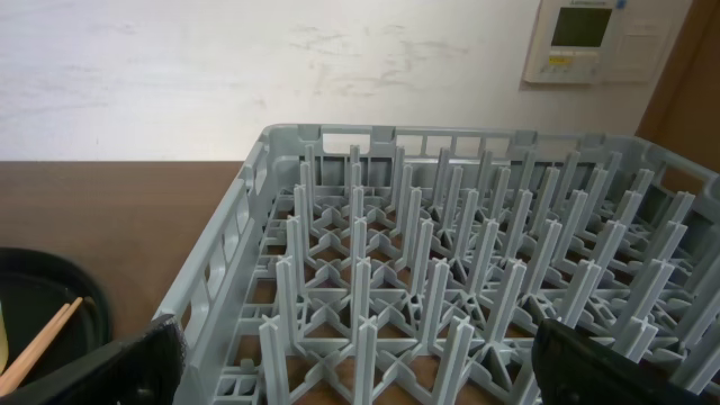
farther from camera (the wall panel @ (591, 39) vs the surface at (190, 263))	the wall panel @ (591, 39)
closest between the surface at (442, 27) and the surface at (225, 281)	the surface at (225, 281)
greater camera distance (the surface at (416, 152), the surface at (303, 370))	the surface at (416, 152)
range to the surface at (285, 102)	58.5 cm
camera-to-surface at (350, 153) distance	46.2 cm
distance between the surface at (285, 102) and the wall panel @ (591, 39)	51.0 cm
